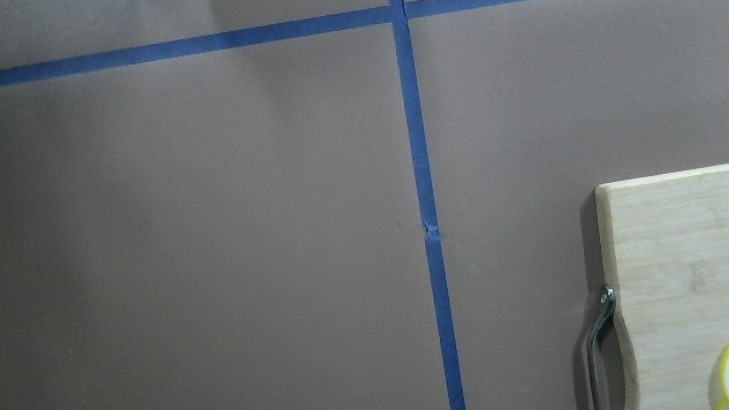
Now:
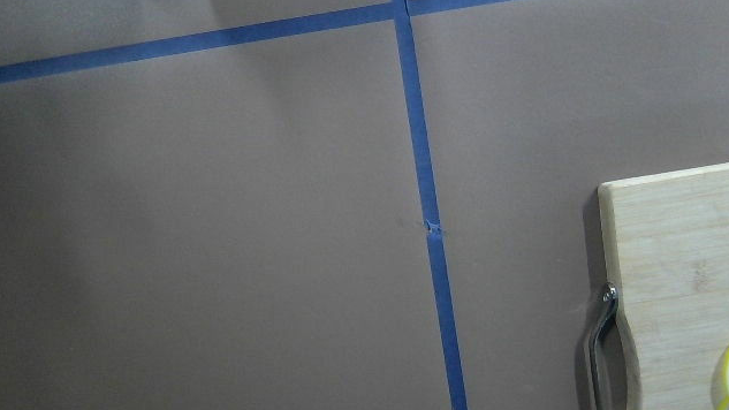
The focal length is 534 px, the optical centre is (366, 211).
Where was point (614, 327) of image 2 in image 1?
[612, 328]
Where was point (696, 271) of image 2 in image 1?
[693, 272]
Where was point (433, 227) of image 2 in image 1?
[431, 229]
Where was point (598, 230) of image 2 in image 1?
[595, 232]
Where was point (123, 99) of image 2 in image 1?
[122, 102]
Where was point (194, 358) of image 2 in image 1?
[193, 360]
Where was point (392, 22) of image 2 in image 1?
[389, 25]
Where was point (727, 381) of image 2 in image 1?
[724, 382]
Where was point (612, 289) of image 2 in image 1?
[609, 291]
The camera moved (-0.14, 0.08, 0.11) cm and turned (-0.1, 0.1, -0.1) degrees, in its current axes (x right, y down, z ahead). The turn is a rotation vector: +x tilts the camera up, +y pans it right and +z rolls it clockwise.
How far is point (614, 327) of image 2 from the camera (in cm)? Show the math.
Same point in image 1: (612, 328)
Lens distortion: small
Corrected for the turn = (612, 328) rotated by (0.1, -0.1, 0.1) degrees = (611, 327)
Shift in x = 611 - 614 = -3 px, too small to triangulate
Estimated depth ≈ 34.0 cm
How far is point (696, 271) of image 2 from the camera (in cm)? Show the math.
Same point in image 1: (693, 272)
Lens distortion: small
Corrected for the turn = (693, 272) rotated by (0.1, -0.1, 0.1) degrees = (692, 272)
Shift in x = 692 - 696 = -4 px, too small to triangulate
Estimated depth ≈ 32.3 cm
